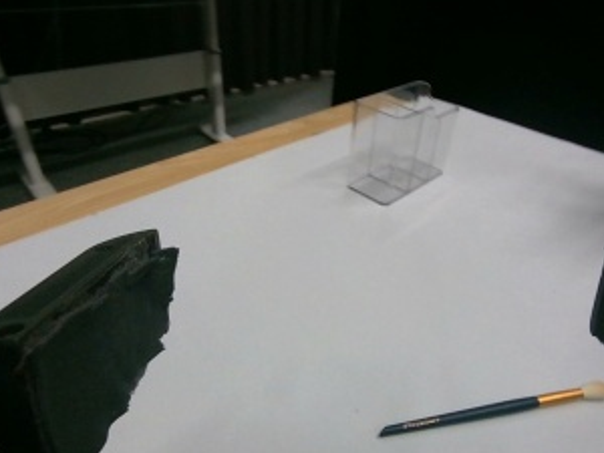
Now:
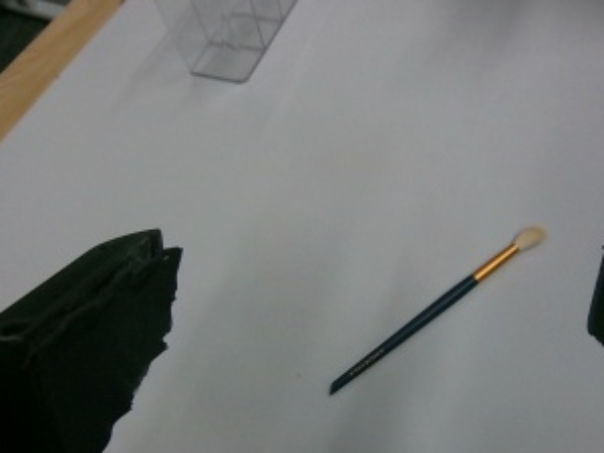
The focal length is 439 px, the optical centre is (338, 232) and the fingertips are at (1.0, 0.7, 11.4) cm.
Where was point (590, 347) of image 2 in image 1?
out of view
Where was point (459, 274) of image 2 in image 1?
[525, 393]
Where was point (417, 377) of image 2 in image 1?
out of view
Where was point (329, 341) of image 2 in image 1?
[390, 394]
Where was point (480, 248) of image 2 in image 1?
[548, 381]
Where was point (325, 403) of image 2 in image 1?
[372, 442]
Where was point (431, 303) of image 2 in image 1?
[495, 402]
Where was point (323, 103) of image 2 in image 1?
[441, 239]
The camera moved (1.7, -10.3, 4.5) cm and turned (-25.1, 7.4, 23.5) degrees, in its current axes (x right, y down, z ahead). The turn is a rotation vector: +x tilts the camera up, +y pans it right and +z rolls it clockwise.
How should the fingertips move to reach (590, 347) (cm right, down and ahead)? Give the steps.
Same point in image 1: out of view, so can't triangulate
Estimated depth ~ 24.6 cm
Right of the camera ~ 14.3 cm
Down from the camera ~ 6.5 cm
From the fingertips = (right, down, depth) - fingertips = (14.3, 6.5, 24.6) - (1.0, 0.7, 11.4) = (13.3, 5.8, 13.2) cm
Between the fingers? no
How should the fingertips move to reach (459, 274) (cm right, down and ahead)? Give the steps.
Same point in image 1: (525, 393)
Lens distortion: small
Corrected for the turn = (525, 393) rotated by (25.1, -7.4, -23.5) degrees = (465, 126)
Disparity in y = 126 - 274 = -148 px
Pixels from centre = 126 - 232 = -106 px
Depth = (focal length * move down - pixels from centre * move ahead) / disparity = (439 * (-10.3) - (-106) * 4.5) / (-148) = (-4521.7 - (-477)) / (-148) = -4044.7 / (-148) = 27.3 cm
Right of the camera = (x - centre x) * depth / focal length = (459 - 338) * 27.3 / 439 = 7.5 cm
Down from the camera = (y - centre y) * depth / focal length = (274 - 232) * 27.3 / 439 = 2.6 cm
From the fingertips = (right, down, depth) - fingertips = (7.5, 2.6, 27.3) - (1.0, 0.7, 11.4) = (6.5, 1.9, 15.9) cm
Between the fingers? no
